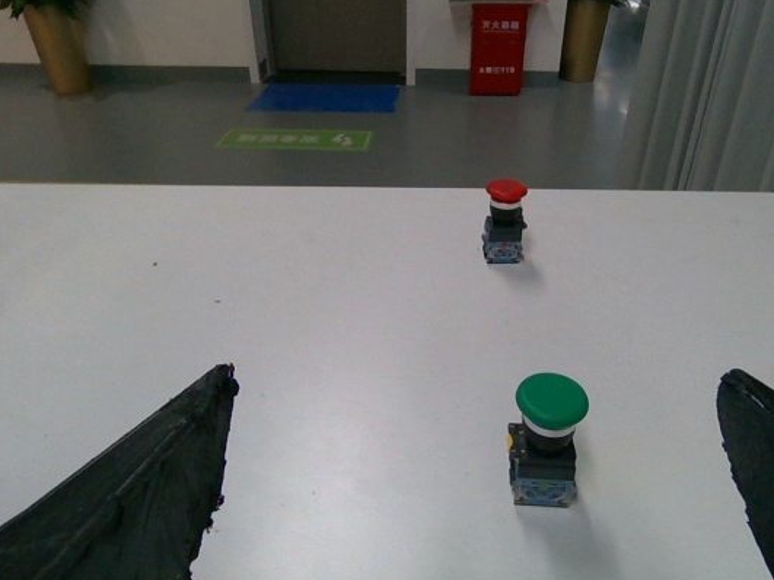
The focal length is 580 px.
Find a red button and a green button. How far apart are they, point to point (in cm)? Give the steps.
Red button: pixel (505, 190), depth ≈ 53.1 cm
Green button: pixel (553, 401), depth ≈ 29.3 cm
Gap across the image ≈ 13.4 cm
Depth gap = 53.1 - 29.3 = 23.8 cm
Total distance = √(gap across the image² + depth gap²) = √(13.4² + 23.8²) = 27.3 cm
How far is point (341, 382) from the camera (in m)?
0.42
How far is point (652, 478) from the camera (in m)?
0.34
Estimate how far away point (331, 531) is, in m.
0.32
